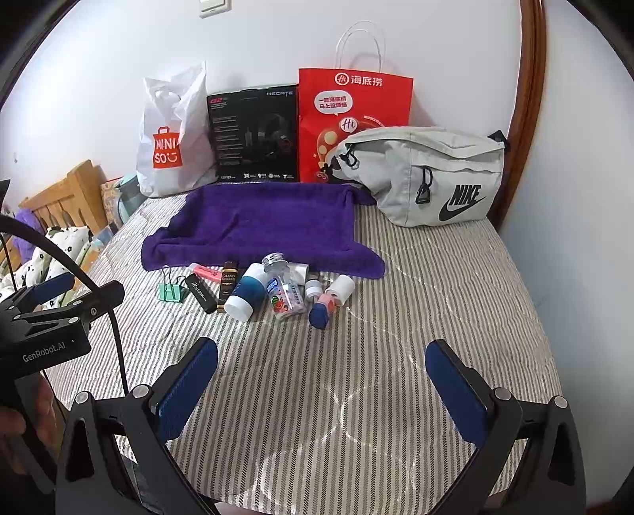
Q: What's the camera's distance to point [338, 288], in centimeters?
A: ~30.7 cm
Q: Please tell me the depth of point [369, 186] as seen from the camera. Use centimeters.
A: ~41.3 cm
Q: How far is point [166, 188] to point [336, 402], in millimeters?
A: ~604 mm
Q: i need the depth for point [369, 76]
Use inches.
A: ~14.0 in
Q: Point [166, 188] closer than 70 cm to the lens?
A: yes
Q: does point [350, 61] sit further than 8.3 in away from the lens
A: yes
